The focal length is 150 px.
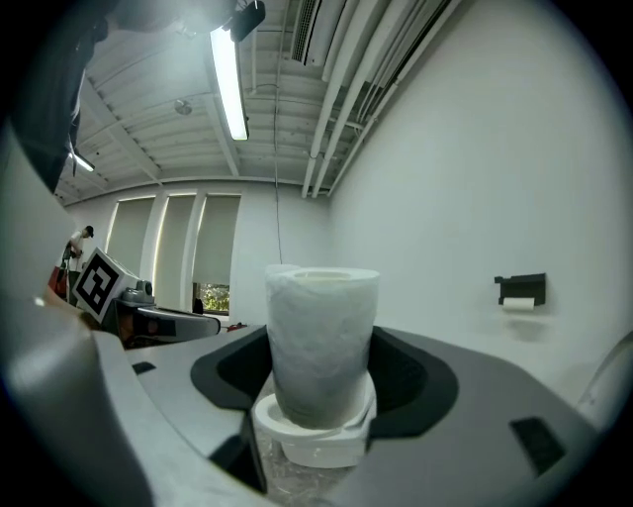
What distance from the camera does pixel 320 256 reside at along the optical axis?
7.633 feet

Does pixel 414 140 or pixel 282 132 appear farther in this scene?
pixel 282 132

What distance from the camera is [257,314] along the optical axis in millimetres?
1962

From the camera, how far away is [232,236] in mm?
2107

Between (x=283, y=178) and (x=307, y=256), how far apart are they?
1.307 metres

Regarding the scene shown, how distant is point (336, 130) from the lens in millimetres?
1198

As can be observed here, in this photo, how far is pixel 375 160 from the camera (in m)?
1.175

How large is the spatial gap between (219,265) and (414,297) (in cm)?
238.4

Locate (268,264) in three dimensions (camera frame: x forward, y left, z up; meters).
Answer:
(2.136, 0.732, -0.179)

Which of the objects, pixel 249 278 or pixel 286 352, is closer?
pixel 286 352

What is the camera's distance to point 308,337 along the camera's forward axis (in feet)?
0.261

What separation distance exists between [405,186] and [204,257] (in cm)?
261.7

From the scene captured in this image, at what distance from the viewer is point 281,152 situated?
186.8 centimetres

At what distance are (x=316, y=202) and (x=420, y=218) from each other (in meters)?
1.978

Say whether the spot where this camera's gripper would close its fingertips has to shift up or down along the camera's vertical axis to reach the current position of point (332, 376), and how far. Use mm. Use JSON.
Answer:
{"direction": "down", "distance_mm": 28}

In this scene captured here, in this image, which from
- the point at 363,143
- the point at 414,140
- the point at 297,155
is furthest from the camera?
the point at 297,155

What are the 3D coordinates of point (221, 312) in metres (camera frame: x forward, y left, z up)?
(1.941, 1.469, -0.903)

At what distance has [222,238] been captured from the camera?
2068mm

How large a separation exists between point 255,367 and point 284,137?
223.4 centimetres

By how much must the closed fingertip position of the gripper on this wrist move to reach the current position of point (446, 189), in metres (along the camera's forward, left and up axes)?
(0.450, -0.627, 0.358)

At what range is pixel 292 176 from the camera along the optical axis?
2.249 metres

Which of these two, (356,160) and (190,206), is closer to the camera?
(356,160)

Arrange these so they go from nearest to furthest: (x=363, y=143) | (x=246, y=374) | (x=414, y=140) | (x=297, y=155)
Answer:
(x=246, y=374)
(x=414, y=140)
(x=363, y=143)
(x=297, y=155)

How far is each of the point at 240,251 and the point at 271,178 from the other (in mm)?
1222

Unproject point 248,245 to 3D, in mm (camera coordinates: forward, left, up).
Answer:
(2119, 1041, 116)

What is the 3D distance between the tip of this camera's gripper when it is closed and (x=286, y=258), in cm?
216.4

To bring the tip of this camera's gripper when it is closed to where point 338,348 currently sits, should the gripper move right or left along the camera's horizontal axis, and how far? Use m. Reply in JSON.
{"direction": "right", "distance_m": 0.019}
